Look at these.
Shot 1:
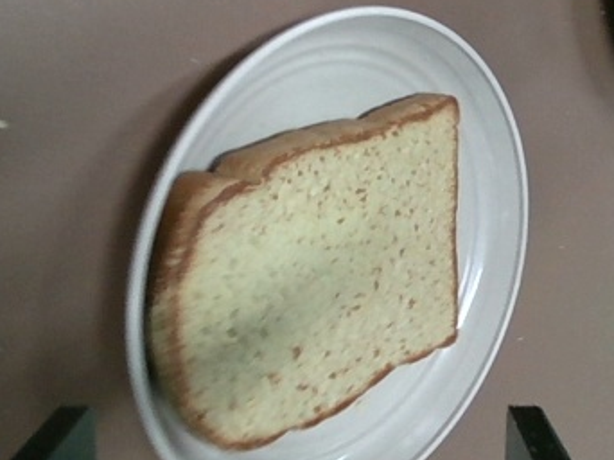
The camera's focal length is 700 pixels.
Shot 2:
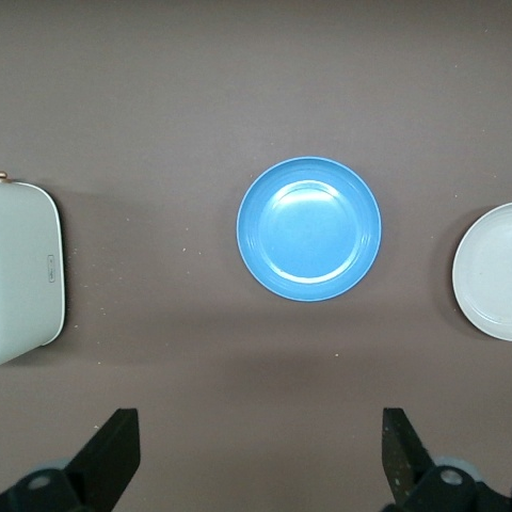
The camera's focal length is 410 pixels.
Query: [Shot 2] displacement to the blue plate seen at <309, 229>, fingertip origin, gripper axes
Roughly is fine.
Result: Head 2 inches right, 3 inches up and 17 inches forward.
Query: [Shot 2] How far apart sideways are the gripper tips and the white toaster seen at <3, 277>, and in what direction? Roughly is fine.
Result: For the white toaster seen at <3, 277>: 12 inches left.
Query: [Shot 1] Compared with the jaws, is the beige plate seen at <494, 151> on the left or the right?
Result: Going by the photo, right.
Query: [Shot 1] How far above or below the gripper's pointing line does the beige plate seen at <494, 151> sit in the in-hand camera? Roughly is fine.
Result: The beige plate seen at <494, 151> is 2 inches up.
